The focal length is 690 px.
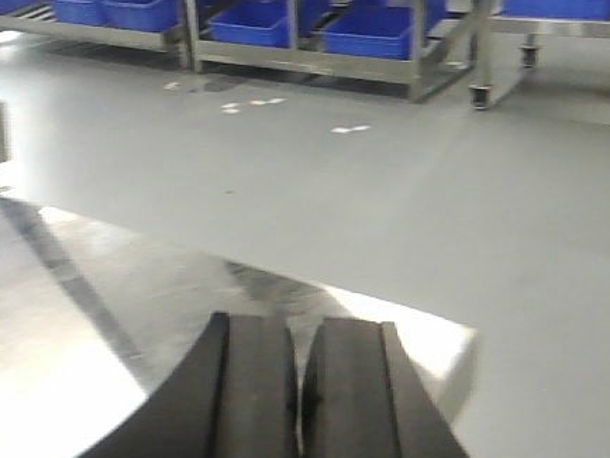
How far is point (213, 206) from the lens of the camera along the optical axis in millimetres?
2127

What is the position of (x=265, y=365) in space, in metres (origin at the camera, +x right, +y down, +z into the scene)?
(-0.006, 0.021, 0.106)

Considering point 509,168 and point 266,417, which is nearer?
point 266,417

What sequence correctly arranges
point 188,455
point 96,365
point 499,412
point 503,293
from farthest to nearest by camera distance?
point 503,293, point 499,412, point 96,365, point 188,455

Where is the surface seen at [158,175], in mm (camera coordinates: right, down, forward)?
(-500, -184, 2366)

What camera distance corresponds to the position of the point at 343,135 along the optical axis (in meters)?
2.59

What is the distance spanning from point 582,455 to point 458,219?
861mm

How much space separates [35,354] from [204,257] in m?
0.12

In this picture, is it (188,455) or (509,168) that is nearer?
(188,455)

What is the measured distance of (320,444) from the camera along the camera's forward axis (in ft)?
0.29

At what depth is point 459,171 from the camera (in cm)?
225.9

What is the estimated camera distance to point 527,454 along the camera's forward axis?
122.9 centimetres

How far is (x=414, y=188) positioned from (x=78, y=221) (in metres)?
1.77

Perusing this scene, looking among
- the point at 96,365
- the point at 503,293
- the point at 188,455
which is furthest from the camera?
the point at 503,293

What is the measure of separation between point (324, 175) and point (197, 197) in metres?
0.42

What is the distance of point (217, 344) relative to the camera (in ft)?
0.36

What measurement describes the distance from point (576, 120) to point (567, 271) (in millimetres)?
1066

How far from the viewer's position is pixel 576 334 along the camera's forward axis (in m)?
1.51

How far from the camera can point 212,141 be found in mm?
2612

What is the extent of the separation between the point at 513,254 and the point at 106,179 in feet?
4.42

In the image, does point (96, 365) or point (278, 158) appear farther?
point (278, 158)

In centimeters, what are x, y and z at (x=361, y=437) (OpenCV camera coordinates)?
(0.7, 2.6, 9.0)

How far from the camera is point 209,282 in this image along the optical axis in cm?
41.0
